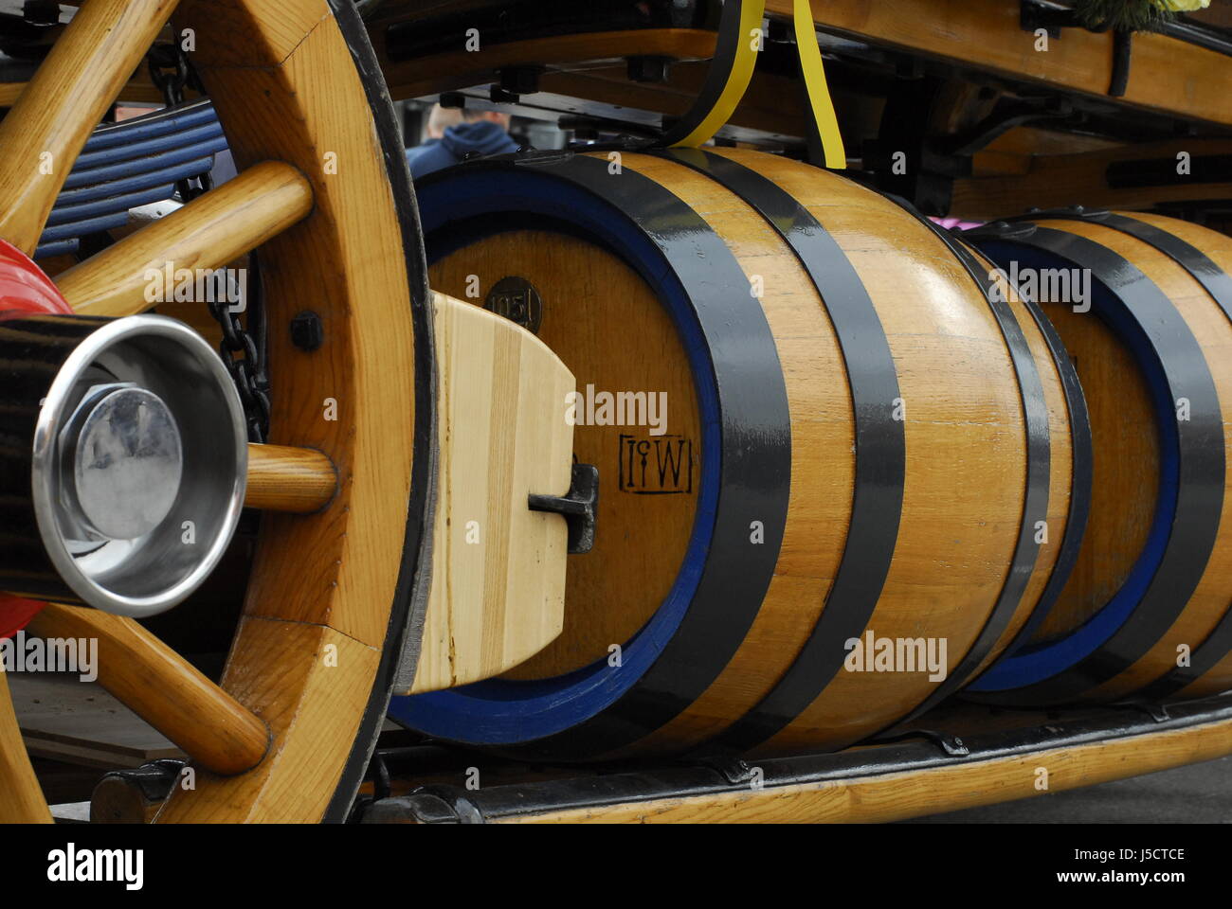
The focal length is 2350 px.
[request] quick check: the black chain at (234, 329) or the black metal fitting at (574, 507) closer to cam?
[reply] black chain
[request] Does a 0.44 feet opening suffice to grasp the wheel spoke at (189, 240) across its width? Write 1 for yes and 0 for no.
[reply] 1
